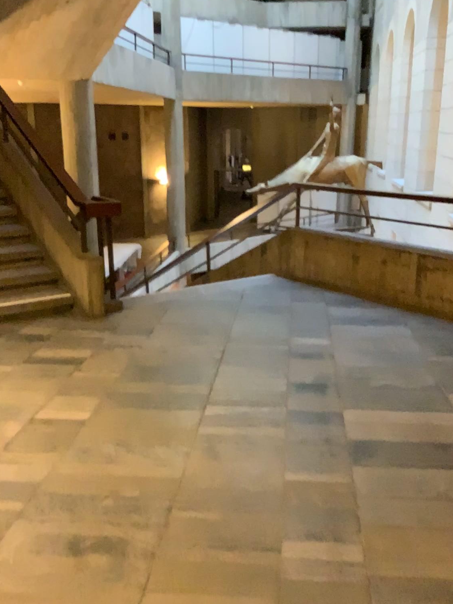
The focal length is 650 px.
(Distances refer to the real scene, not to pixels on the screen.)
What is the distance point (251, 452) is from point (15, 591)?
1.25 meters

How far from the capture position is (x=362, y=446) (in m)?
3.11

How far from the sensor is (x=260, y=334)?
467 cm

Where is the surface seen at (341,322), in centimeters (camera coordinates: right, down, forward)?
(88, 16, 489)

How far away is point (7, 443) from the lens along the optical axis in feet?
10.5

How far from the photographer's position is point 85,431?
330cm

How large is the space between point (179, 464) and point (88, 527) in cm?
57

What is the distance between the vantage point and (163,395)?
3735 mm

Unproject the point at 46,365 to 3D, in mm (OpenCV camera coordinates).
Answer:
(-1168, 410, 4192)

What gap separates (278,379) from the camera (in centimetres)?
393

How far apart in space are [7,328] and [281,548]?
315cm

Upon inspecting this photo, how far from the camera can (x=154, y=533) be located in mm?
2458

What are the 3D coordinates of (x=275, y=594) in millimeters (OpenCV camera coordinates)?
(162, 971, 2125)

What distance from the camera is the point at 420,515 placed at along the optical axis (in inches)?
101

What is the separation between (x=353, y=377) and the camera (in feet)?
13.0

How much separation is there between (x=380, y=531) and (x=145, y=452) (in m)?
1.16
